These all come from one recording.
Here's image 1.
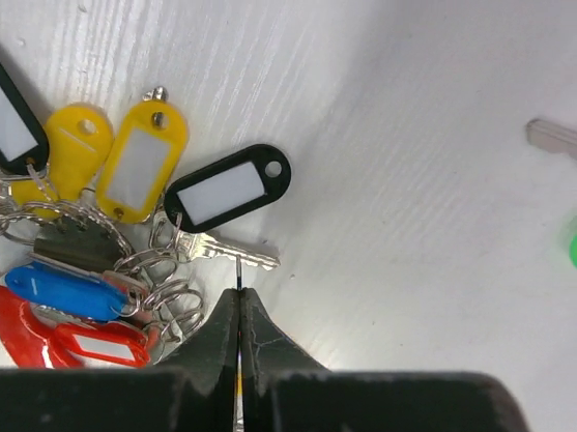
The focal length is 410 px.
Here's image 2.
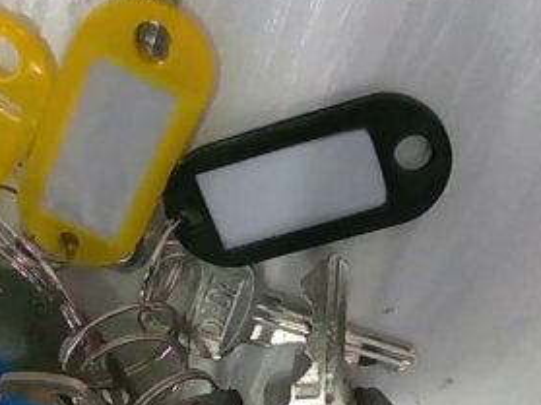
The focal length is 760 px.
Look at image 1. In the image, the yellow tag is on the left.
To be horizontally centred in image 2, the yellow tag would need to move right.
